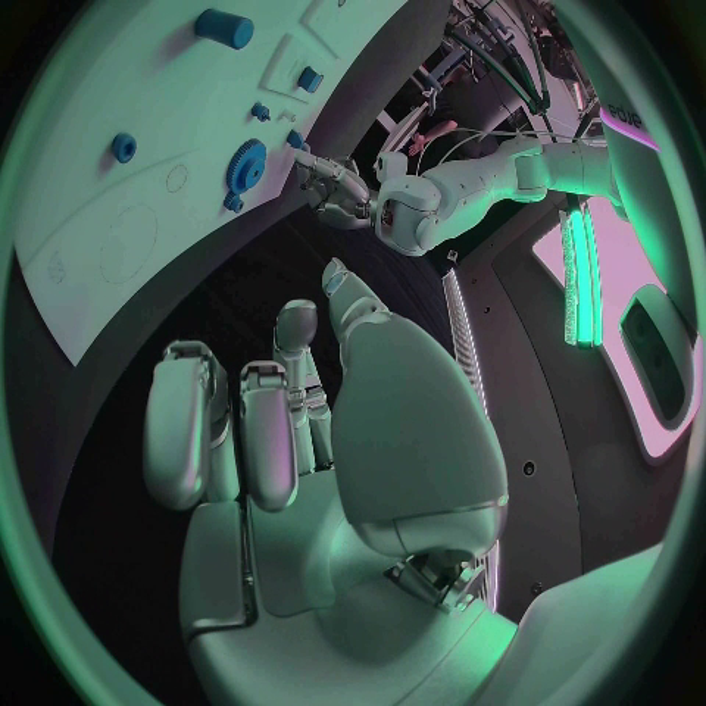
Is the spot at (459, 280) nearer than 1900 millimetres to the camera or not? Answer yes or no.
No.
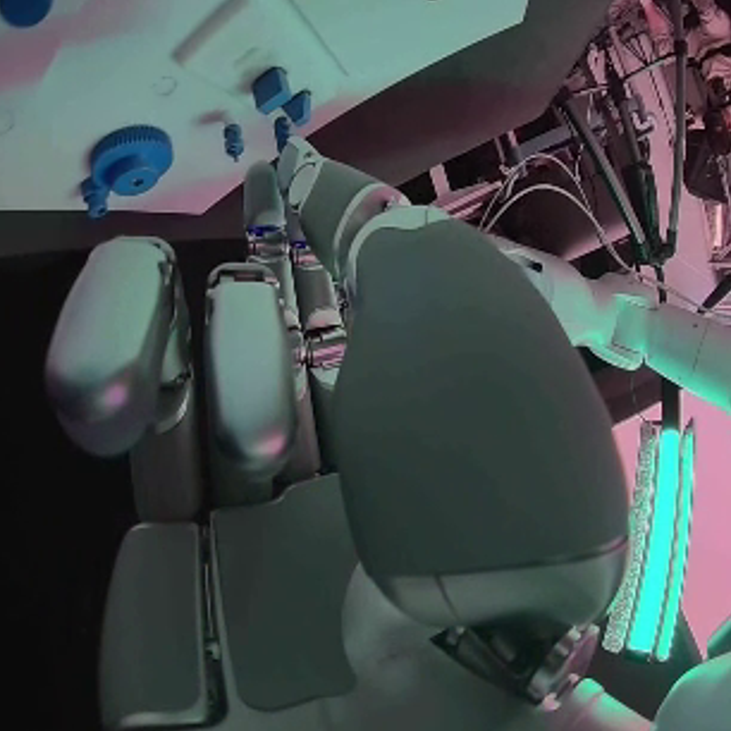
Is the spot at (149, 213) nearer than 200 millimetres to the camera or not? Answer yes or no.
No.
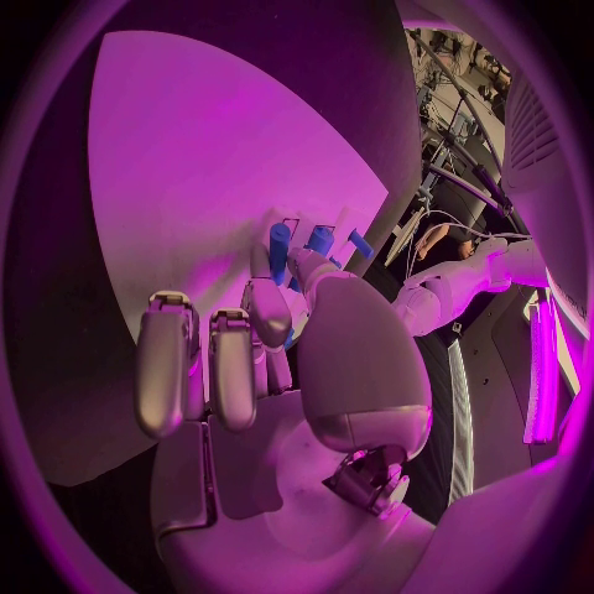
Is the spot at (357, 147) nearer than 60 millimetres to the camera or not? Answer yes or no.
No.
